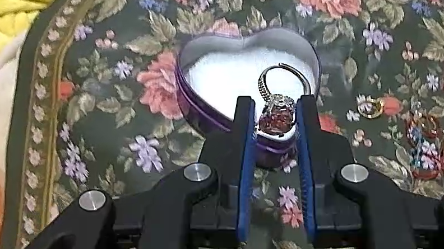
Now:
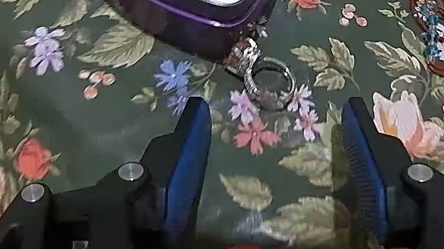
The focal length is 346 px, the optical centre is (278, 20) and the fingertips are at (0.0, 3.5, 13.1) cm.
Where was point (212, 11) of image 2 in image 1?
[268, 141]
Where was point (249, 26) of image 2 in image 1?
[292, 151]
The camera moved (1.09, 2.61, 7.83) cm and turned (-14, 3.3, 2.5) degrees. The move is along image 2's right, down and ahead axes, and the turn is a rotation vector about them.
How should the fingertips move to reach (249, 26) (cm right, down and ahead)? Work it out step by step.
Match in image 1: (292, 151)
Lens distortion: too large to triangulate
Depth ≈ 14.5 cm
Right of the camera = (x - centre x) * depth / focal length = (249 - 278) * 14.5 / 346 = -1.2 cm
Down from the camera = (y - centre y) * depth / focal length = (26 - 20) * 14.5 / 346 = 0.3 cm
Offset = (right, down, depth) - fingertips = (-1.2, 0.3, 14.5) - (0.0, 3.5, 13.1) = (-1.2, -3.2, 1.4) cm
Is that point where the fingertips would close? no
